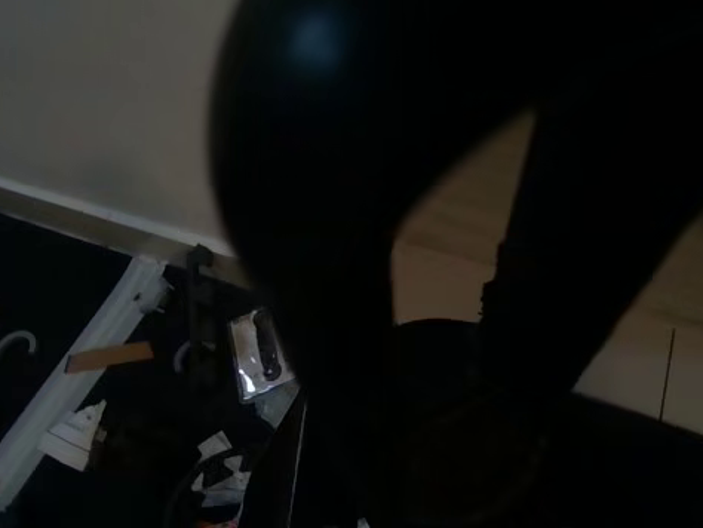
[request] Point <257, 395> — depth in centimetres?
[reply] 77
[request] Which sits closer to the camera, point <95, 200> or point <203, 450>, in this frame?
[reply] point <203, 450>
[request] Give the depth of point <110, 284> relative to the camera. I need it in centimetres.
[reply] 91
[request] Does point <187, 316> lie beyond 110 centimeters of the camera?
[reply] No.
[request] Compute the depth of point <668, 368> in camera coordinates. I need it in centimetres.
[reply] 76
[request] What distance is point <55, 193> from the camera at in centimetres?
[reply] 90
[request] how far is it point <95, 200> to point <668, 368>
I need it in centimetres.
[reply] 81
